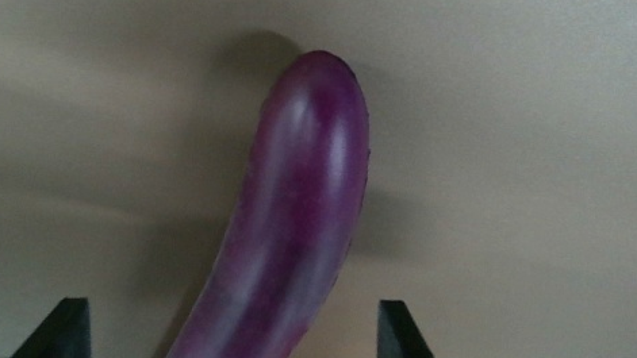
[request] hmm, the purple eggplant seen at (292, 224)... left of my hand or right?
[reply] It's right for the purple eggplant seen at (292, 224).
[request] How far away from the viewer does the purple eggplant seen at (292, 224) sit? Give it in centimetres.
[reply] That's 15.2 cm.
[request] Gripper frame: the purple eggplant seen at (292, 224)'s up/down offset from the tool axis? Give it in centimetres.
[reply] Shift 3.2 cm up to line up.
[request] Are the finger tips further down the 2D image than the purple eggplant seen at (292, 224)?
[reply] Yes.
